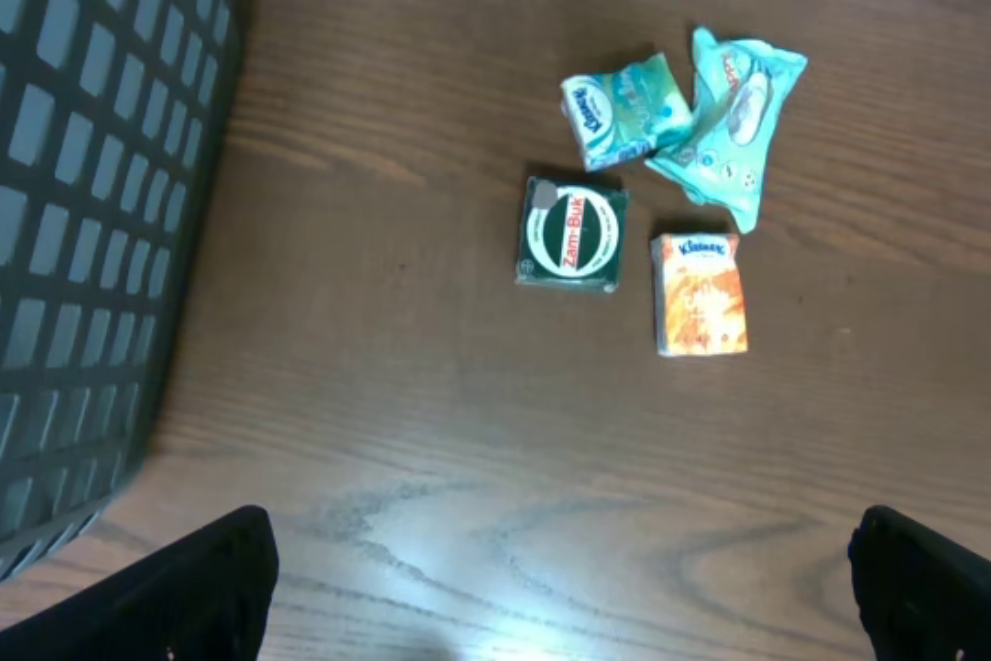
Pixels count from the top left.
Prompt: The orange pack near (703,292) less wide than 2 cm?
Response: No

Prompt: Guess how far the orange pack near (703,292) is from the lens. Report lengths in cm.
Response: About 36 cm.

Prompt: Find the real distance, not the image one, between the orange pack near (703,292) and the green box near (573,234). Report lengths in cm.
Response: My estimate is 9 cm.

